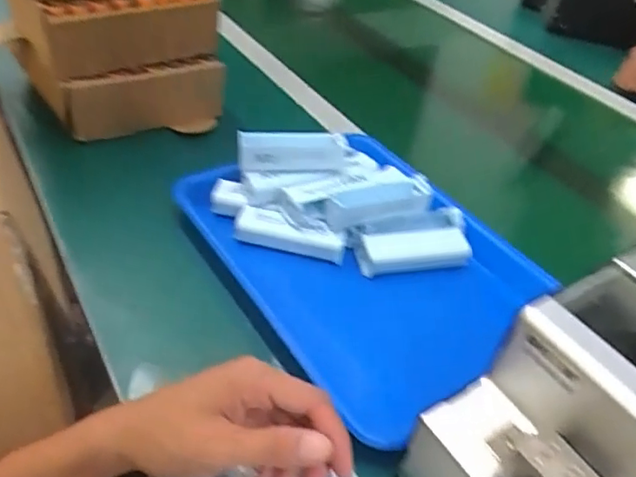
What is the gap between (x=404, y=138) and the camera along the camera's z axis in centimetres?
133.7

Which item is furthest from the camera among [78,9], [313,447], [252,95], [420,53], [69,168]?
[420,53]

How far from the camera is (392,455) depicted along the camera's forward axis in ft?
1.243

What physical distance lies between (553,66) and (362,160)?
1.669ft

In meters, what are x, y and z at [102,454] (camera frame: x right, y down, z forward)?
(-0.130, 0.131, 0.333)

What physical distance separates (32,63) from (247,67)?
1.048 ft

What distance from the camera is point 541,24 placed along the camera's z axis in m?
1.090

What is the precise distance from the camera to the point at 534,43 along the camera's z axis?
1.120 meters

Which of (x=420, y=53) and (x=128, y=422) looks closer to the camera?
(x=128, y=422)

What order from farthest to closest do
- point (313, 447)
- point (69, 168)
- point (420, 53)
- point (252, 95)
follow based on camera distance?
point (420, 53) > point (252, 95) > point (69, 168) > point (313, 447)

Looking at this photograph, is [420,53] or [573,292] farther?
[420,53]

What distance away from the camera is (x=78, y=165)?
0.642 metres

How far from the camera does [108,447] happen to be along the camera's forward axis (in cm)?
33.1

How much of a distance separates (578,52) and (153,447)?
44.82 inches

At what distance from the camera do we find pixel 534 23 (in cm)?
110.9

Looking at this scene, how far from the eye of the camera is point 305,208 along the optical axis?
524mm

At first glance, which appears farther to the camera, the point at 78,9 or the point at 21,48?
the point at 21,48

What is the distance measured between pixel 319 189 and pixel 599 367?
0.976 ft

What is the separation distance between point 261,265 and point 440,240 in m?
0.176

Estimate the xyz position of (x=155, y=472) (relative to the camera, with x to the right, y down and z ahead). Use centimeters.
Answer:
(-9.5, 13.6, 32.2)

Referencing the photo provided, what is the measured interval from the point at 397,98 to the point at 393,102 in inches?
1.03

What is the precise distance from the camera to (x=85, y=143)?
627 mm

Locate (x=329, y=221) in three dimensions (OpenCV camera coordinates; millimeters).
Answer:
(11, -16, 526)
